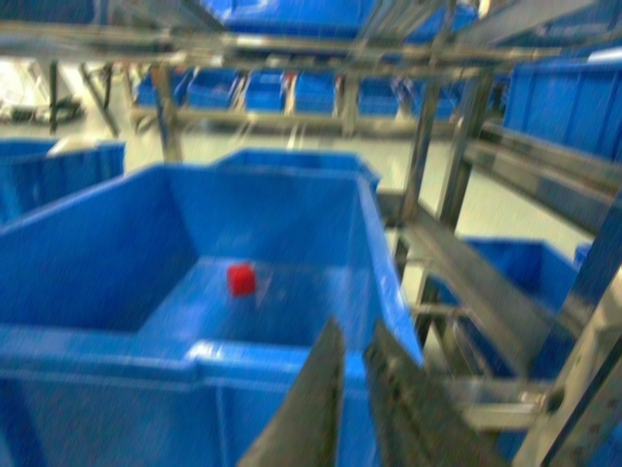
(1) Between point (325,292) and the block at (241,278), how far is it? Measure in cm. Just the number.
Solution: 13.3
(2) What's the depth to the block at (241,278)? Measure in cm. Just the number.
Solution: 58.2
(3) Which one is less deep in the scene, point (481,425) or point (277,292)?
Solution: point (481,425)
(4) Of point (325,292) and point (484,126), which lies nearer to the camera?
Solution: point (325,292)
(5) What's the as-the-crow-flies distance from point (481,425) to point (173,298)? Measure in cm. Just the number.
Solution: 44.3
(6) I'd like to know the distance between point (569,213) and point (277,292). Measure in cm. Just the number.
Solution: 44.8
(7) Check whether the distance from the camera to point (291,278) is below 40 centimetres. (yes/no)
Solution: no
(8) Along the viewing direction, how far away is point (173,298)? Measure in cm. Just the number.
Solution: 58.0
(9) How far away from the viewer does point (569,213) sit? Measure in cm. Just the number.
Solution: 56.7
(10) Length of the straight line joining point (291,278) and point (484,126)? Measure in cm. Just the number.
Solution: 63.6
